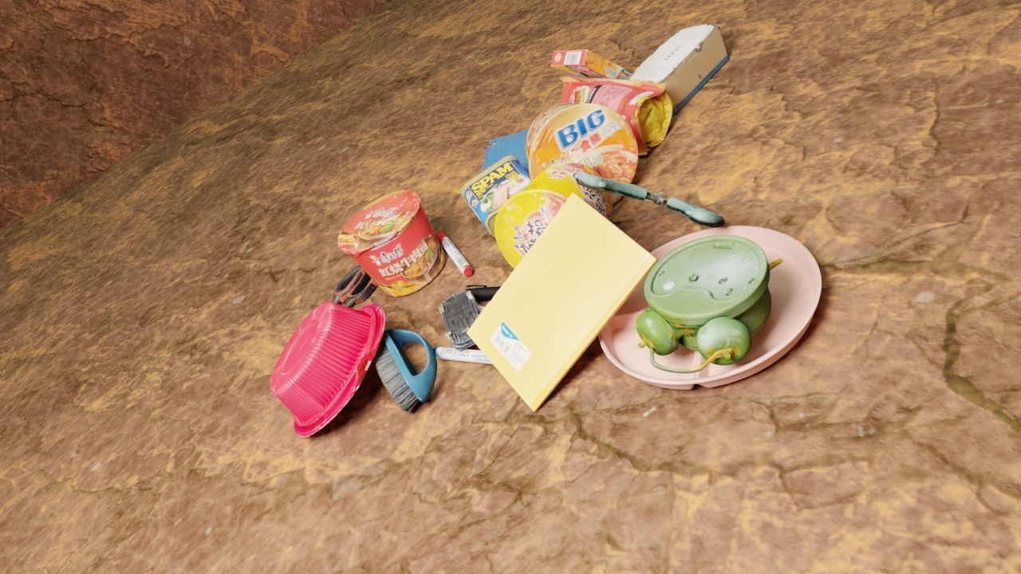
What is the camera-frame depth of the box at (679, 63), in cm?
115.1
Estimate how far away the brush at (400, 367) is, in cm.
89.8
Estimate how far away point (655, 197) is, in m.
0.837
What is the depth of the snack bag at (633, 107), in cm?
112.1
